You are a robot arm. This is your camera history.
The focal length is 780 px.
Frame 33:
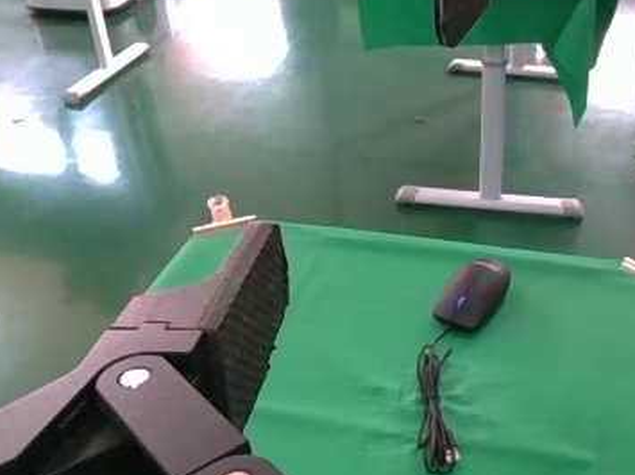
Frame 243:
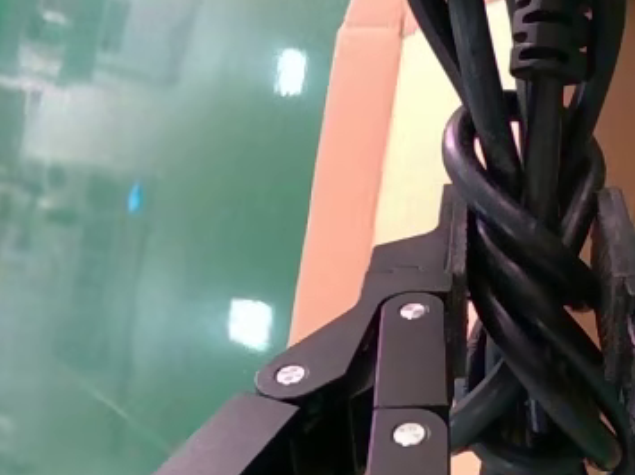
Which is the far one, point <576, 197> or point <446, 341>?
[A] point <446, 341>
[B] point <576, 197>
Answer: B
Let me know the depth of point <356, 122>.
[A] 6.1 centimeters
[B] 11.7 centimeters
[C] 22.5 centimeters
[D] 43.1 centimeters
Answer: D
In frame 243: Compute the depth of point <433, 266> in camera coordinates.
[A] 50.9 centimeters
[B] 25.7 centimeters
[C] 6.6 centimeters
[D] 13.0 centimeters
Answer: D
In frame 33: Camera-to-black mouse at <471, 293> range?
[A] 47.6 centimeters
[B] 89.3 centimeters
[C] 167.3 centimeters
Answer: B
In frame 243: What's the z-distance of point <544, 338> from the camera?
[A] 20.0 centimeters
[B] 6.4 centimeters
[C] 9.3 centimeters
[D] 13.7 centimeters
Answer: D
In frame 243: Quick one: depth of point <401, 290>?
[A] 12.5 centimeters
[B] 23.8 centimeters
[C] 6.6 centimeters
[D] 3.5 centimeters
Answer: A
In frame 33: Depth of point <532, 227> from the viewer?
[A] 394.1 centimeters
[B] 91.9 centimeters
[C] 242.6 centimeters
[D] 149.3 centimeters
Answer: C
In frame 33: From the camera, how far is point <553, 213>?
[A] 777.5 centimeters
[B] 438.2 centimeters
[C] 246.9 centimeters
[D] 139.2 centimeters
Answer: C
